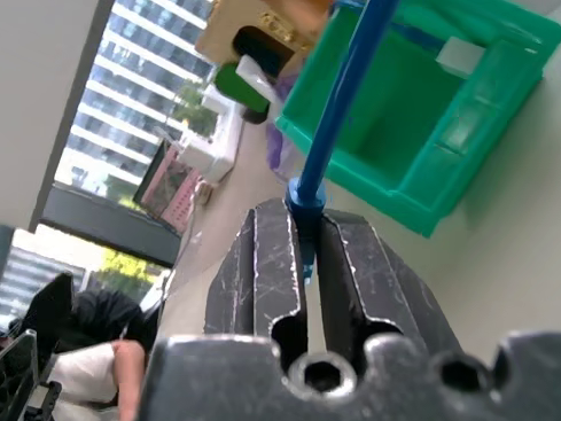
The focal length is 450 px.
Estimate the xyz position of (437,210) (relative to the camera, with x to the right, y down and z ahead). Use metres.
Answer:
(0.081, 0.000, 0.232)

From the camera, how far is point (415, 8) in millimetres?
256

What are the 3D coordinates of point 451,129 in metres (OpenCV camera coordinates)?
(0.087, -0.041, 0.228)

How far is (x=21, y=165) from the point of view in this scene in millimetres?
1124

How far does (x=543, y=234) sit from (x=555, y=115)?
6.3 centimetres

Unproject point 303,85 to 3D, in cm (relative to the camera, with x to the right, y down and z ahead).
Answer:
(1.8, -9.9, 35.3)

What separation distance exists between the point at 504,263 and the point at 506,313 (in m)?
0.025

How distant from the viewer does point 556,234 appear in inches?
7.89

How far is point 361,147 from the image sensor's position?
1.212ft

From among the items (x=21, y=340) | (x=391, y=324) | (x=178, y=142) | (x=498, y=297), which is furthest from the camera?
(x=178, y=142)

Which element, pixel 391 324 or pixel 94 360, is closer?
pixel 391 324

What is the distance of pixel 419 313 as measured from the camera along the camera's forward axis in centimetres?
6.5

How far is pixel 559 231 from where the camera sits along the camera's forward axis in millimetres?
200

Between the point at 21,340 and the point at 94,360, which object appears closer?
the point at 21,340

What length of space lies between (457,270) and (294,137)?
0.142 meters

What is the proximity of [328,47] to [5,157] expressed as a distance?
104.9 cm

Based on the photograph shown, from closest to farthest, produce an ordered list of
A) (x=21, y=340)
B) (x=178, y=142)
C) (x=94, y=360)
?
(x=21, y=340) < (x=178, y=142) < (x=94, y=360)

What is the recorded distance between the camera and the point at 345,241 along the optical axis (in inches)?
3.08

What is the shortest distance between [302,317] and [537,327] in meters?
0.171

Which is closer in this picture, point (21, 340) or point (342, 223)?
point (342, 223)

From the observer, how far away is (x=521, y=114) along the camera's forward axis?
9.55 inches

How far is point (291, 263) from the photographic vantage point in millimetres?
71

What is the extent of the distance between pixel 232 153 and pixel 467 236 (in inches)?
19.56
